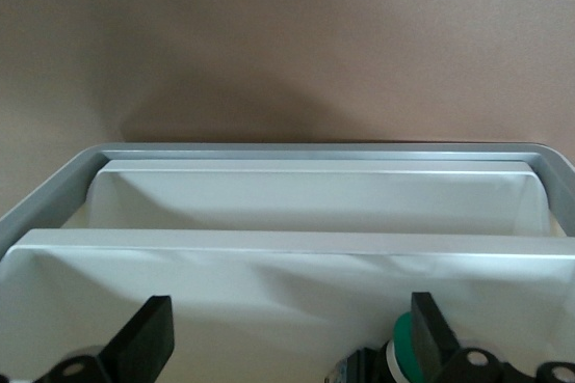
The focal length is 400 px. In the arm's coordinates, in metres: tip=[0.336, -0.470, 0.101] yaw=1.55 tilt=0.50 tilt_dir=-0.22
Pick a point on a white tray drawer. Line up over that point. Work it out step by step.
White tray drawer: pixel (296, 255)
Going straight down, the gripper lands at: (299, 280)
Error right in the picture ≈ 0.000 m
Error up in the picture ≈ 0.013 m
Picture right, in the arm's axes = (cos(yaw), sin(yaw)) = (cos(1.55), sin(1.55)) = (0.021, 1.000)
Picture up, in the arm's axes = (-sin(yaw), cos(yaw)) = (-1.000, 0.021)
Move = error right · picture right + error up · picture up = 0.000 · (0.021, 1.000) + 0.013 · (-1.000, 0.021) = (-0.013, 0.000) m
Goal = tip + move = (0.336, -0.470) + (-0.013, 0.000) = (0.323, -0.470) m
Length of the move = √((-0.013)² + 0.000²) = 0.013 m
Lined up to begin with (within 0.02 m)? 0.013 < 0.02, so yes
